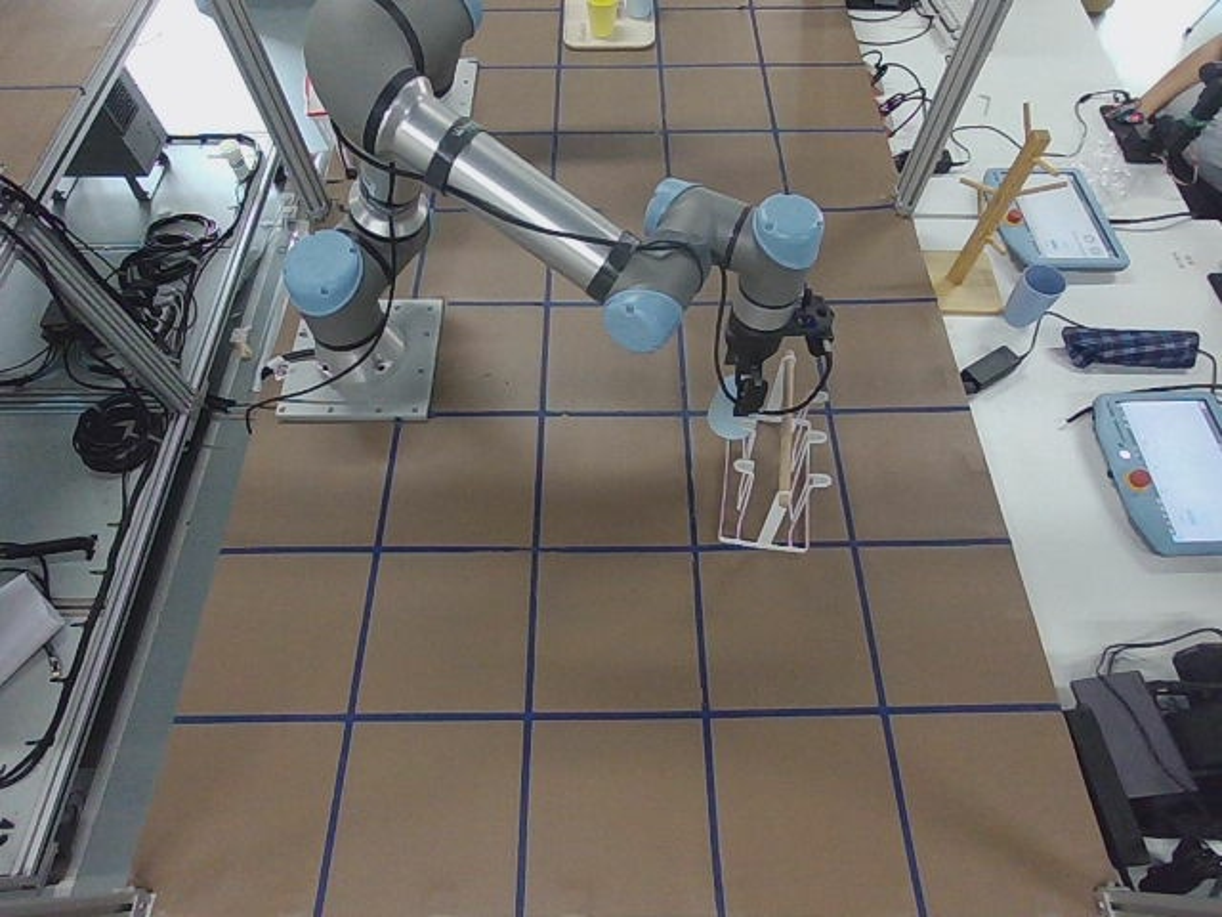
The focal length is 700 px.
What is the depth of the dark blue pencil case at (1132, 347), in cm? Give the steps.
True size: about 23.6 cm
Edge pixels: (1066, 347), (1198, 347)
Size in the image = 1198 - 1066 = 132 px
Depth = focal length * true size / size in the image = 700 * 23.6 / 132 = 125.2 cm
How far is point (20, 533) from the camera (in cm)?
177.9
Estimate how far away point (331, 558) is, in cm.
105.4
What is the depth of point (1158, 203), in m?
1.52
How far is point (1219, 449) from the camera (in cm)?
118.8
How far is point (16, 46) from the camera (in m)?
1.64
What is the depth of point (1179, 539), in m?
1.11
